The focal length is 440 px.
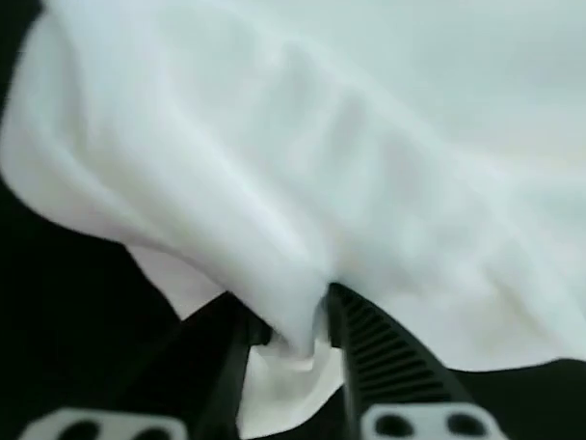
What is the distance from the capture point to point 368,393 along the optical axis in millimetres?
94

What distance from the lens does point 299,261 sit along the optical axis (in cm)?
12.8

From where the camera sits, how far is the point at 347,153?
0.405 ft

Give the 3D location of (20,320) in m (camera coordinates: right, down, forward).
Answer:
(-0.081, 0.030, 0.129)

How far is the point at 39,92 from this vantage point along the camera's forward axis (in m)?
0.108

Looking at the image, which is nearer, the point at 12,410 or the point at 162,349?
the point at 162,349

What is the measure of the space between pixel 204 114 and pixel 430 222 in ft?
0.235

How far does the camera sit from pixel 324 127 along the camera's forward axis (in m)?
0.121

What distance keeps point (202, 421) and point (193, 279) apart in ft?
0.154

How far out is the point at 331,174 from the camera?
0.124 metres

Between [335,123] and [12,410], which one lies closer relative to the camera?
[335,123]

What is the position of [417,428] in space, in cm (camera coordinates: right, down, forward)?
(2.3, 3.9, 8.3)

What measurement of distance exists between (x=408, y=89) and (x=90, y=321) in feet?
0.369

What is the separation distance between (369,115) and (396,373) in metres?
0.067

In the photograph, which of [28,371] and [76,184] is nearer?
[76,184]

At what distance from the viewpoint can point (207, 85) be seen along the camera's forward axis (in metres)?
0.115

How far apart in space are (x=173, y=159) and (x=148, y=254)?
0.097 ft

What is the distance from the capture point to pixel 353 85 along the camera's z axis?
0.392 feet

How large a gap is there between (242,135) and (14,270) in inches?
2.85

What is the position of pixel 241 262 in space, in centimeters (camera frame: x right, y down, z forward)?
(-1.5, 1.2, 12.3)

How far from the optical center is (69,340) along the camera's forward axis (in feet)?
0.432
